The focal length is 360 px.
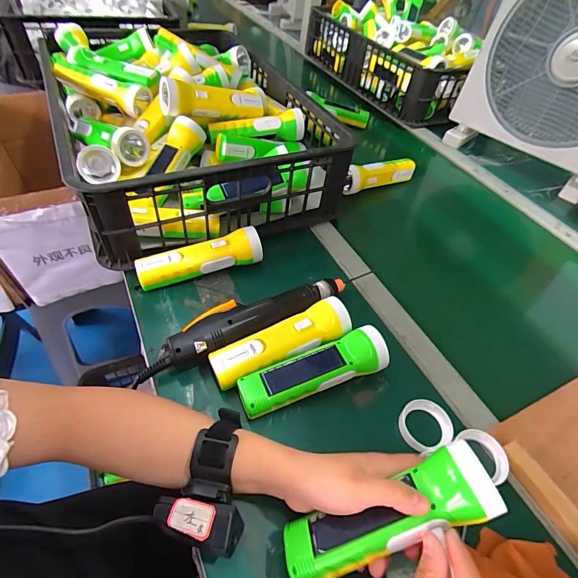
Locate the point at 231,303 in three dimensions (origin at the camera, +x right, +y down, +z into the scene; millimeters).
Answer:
(-69, 18, 429)

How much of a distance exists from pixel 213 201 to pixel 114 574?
0.48 metres

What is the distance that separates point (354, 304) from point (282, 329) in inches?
5.74

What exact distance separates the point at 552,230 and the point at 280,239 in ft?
1.78

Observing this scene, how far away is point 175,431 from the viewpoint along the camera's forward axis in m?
0.32

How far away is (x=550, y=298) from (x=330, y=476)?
78.7 centimetres

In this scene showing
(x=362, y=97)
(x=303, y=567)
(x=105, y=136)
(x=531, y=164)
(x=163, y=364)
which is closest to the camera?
(x=303, y=567)

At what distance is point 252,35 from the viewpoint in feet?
5.12

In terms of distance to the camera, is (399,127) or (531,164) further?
(399,127)

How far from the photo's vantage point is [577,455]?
15.28 inches

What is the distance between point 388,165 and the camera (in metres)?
0.71

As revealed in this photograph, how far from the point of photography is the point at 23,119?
83.5cm

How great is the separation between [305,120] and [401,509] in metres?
0.62

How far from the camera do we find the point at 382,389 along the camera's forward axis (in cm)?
42.4

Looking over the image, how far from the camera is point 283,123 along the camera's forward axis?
2.088 ft

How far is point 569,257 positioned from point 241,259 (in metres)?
0.68

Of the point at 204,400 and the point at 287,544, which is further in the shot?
the point at 204,400

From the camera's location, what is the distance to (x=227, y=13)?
5.382 ft

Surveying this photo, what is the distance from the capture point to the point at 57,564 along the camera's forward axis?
1.322 ft

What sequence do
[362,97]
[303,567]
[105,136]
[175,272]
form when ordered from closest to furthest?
1. [303,567]
2. [175,272]
3. [105,136]
4. [362,97]

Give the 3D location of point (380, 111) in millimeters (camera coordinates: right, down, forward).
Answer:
(257, -499, 1001)

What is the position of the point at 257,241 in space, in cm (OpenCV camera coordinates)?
(-4.6, -7.0, 51.9)
